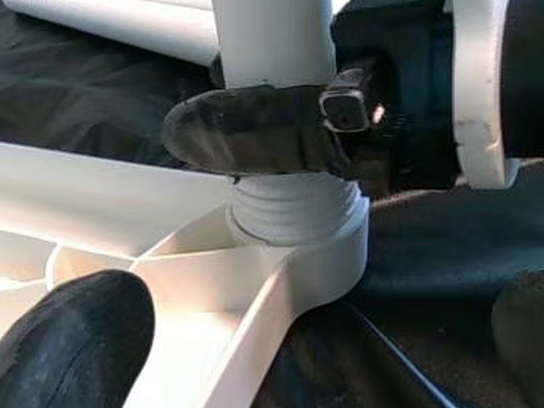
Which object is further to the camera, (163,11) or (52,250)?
(163,11)

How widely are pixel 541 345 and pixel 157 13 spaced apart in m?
0.336

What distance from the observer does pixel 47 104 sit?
35.2 centimetres

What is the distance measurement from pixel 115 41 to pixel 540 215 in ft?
0.957

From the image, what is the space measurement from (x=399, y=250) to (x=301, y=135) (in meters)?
0.083

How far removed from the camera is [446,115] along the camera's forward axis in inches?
5.84

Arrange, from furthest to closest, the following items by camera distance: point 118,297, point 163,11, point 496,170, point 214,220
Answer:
point 163,11, point 214,220, point 496,170, point 118,297

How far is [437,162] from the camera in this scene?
0.513ft

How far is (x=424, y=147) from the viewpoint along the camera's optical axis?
0.155 meters

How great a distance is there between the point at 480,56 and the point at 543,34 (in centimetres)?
1.5

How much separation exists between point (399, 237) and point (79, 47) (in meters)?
0.274

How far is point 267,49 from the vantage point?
176 mm

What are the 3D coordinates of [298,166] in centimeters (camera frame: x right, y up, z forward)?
(0.8, 1.1, 17.4)

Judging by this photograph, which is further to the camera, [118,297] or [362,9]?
[362,9]

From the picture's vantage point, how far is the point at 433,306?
0.671 ft

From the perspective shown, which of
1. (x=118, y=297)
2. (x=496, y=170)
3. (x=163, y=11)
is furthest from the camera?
(x=163, y=11)

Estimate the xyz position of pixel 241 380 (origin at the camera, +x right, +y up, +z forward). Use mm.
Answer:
(-9, -53, 175)

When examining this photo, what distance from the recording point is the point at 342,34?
0.538 ft

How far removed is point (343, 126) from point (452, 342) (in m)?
0.086

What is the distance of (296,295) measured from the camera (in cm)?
20.7

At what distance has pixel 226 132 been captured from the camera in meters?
0.178

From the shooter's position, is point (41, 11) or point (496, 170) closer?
point (496, 170)

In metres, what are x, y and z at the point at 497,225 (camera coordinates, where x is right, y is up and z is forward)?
(0.087, -0.008, 0.229)
